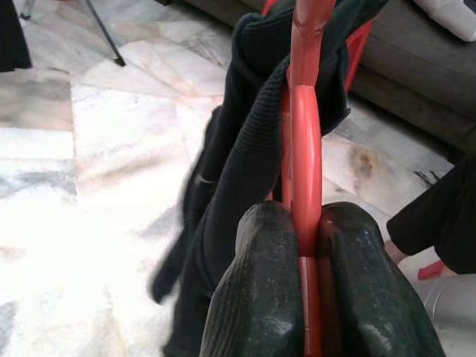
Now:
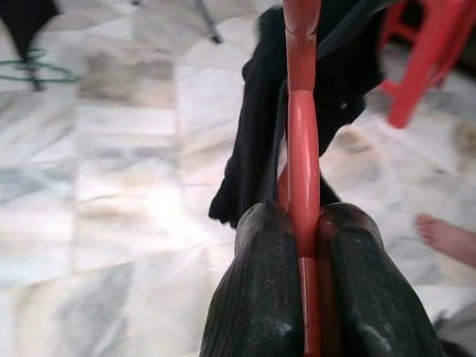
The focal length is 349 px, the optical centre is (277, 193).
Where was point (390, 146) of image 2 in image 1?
hidden
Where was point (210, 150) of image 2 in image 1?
[111, 175]
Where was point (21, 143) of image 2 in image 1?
out of view
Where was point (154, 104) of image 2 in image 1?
[46, 126]
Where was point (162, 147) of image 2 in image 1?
[56, 172]
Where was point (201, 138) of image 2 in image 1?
[102, 162]
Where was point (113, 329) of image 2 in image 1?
out of view
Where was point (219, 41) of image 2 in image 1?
[123, 63]
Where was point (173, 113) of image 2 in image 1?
[69, 136]
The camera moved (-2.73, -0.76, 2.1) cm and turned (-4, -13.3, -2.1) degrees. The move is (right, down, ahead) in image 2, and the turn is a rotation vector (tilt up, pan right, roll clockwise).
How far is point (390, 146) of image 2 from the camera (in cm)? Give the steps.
Match in image 1: hidden, so can't triangulate
Estimated depth ≈ 105.1 cm
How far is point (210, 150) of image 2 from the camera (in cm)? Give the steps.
Match in image 1: (111, 175)
Lens distortion: small
With the camera's turn undone = (111, 175) rotated by (4, 13.3, 2.1) degrees = (202, 148)
Disparity in x = 202 − 210 = -8 px, too small to triangulate
Estimated depth ≈ 94.9 cm
